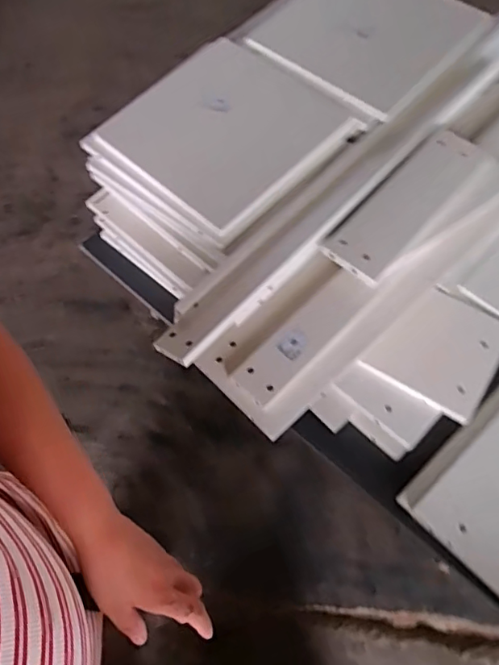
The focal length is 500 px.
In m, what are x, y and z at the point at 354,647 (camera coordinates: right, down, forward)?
(0.255, 0.817, 1.352)

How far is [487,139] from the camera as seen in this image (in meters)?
1.181

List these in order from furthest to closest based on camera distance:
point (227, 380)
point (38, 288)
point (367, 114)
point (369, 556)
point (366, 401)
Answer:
point (38, 288)
point (369, 556)
point (367, 114)
point (366, 401)
point (227, 380)

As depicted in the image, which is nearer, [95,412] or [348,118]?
[348,118]

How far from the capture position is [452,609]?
1.445 metres

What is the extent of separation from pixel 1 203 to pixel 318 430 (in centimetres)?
150.2

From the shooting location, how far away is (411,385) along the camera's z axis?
3.511 feet

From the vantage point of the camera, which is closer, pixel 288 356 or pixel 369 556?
pixel 288 356

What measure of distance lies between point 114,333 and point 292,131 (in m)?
0.869

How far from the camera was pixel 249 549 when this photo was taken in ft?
4.617

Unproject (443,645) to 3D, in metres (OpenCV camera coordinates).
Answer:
(0.477, 0.806, 1.391)

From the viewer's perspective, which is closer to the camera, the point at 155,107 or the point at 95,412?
the point at 155,107

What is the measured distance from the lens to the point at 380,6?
1.225 m

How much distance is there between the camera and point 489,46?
1.327 m

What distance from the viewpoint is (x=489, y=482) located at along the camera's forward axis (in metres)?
1.025

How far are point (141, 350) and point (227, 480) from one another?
19.90 inches

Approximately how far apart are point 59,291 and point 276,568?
1132mm

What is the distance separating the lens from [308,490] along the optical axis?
4.875 ft

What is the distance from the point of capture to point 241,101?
43.39 inches

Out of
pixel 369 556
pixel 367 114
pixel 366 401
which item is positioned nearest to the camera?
pixel 366 401

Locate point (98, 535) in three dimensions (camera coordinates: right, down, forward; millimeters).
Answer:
(-132, 176, 411)

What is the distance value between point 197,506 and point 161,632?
33.7 centimetres

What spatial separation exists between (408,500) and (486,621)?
27.54 inches
